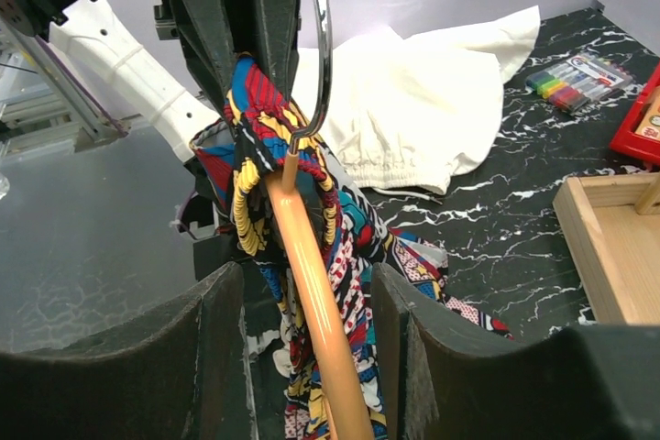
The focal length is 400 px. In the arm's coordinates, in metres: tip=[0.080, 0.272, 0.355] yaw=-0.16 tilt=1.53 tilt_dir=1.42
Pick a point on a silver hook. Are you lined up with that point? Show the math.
Silver hook: pixel (304, 132)
Spot straight below the gripper: (305, 271)
Offset right in the image ≈ 0.005 m
Offset up in the image ≈ 0.038 m
Image right, in the arm's axes = (cos(yaw), sin(yaw)) = (cos(-0.16), sin(-0.16)) = (0.987, -0.159)
Image up, in the arm's axes = (-sin(yaw), cos(yaw)) = (0.159, 0.987)
Move = offset right · image right + offset up · image up = 0.005 · (0.987, -0.159) + 0.038 · (0.159, 0.987) = (0.011, 0.037) m
New position = tip + move = (0.080, 0.272) + (0.011, 0.037) = (0.091, 0.309) m
Distance to move = √(0.011² + 0.037²) = 0.039 m
Lined up (within 0.02 m)? 0.039 ≥ 0.02, so no
